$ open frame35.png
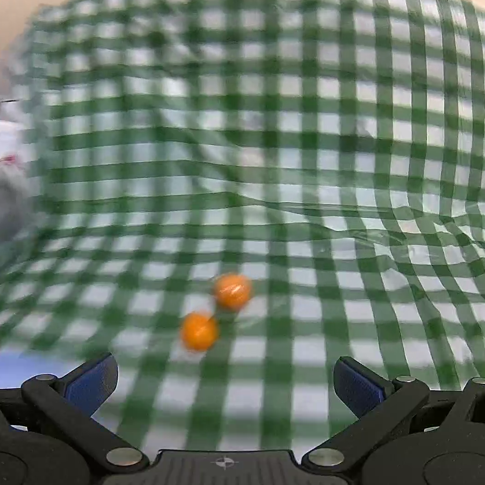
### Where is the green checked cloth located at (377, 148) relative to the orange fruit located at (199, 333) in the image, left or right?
Right

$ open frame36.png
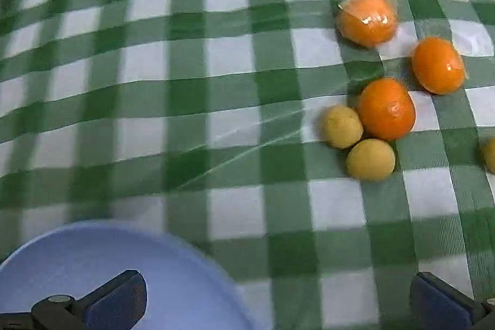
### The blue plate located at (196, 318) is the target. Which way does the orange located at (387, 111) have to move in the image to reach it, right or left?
Left

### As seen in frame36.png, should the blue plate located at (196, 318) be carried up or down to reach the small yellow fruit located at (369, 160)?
Up

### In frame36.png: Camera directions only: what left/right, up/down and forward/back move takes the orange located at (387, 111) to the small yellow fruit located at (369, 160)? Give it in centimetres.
1 cm left, then 3 cm down, then 0 cm forward

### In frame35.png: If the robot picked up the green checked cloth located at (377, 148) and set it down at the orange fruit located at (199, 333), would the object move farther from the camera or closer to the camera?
Closer

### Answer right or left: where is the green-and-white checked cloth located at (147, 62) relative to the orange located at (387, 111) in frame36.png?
Left

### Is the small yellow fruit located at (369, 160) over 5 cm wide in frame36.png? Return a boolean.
False

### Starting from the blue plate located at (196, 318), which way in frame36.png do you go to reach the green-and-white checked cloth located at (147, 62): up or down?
Up

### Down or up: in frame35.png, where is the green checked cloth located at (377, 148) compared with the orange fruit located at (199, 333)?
Up

